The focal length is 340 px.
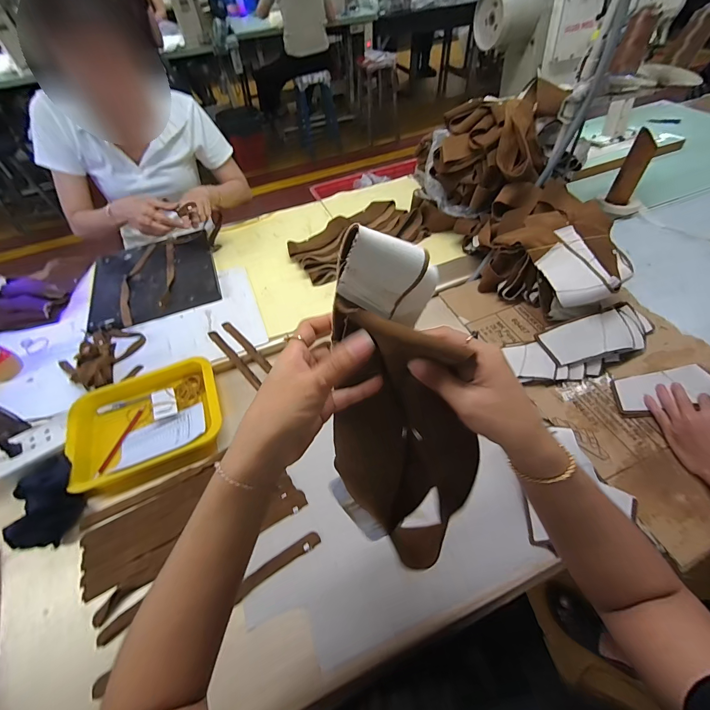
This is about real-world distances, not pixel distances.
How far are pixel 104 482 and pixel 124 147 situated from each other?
77.0 centimetres

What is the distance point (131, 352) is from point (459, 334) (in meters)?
0.738

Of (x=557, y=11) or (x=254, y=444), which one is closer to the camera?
(x=254, y=444)

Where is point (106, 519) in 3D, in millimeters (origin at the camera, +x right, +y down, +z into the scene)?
(-393, 260, 544)

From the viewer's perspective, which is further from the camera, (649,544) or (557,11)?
(557,11)

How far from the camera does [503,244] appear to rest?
0.722 meters

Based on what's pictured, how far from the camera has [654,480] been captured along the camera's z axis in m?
0.514

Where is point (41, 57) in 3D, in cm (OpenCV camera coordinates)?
(-55.5, -52.6, 60.9)

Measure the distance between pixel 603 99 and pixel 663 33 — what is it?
499mm

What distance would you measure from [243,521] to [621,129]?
4.834 feet

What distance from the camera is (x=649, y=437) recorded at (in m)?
0.553

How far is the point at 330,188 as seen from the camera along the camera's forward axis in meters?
1.478

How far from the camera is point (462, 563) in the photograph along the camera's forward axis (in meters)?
0.499

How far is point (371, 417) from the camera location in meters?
0.326

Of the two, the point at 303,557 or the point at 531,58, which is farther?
the point at 531,58

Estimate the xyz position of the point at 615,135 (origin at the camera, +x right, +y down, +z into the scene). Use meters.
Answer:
(0.823, -0.693, 1.088)

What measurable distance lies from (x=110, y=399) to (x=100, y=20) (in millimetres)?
698

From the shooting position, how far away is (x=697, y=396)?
0.567 m

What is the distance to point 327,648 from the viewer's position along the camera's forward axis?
1.469ft

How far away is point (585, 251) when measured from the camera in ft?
2.099

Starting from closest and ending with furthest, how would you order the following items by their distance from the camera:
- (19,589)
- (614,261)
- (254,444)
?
(254,444) < (19,589) < (614,261)

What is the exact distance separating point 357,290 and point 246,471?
0.157m

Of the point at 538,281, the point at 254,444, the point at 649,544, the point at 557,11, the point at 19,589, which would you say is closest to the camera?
the point at 254,444
